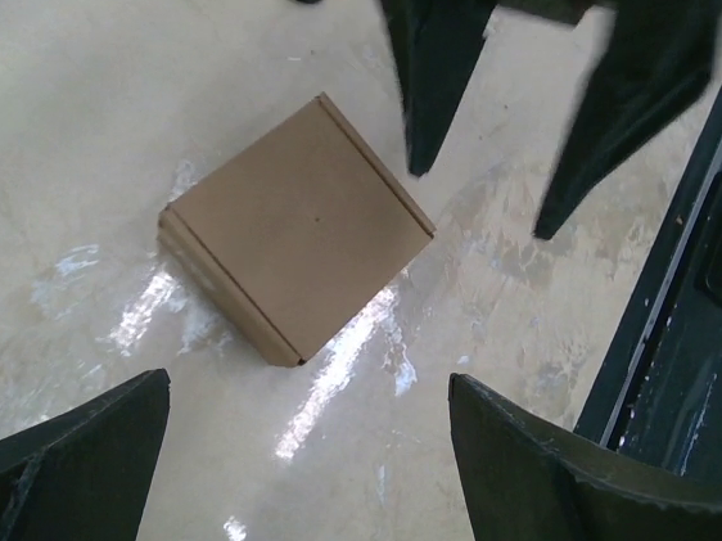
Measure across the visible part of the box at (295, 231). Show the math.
Physical size ~ 10.0 cm
Edges: (235, 158), (360, 309)
Size in pixels = sqrt((360 - 235)**2 + (309 - 158)**2) = 196 px
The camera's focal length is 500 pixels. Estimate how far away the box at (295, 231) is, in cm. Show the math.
Distance from the camera = focal length * physical size / size in pixels = 500 * 10.0 / 196 = 25.5 cm
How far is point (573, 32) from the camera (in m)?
0.430
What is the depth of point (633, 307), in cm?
41.4
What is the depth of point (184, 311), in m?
0.293
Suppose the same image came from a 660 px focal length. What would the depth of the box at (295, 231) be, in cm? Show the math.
Distance from the camera = focal length * physical size / size in pixels = 660 * 10.0 / 196 = 33.7 cm
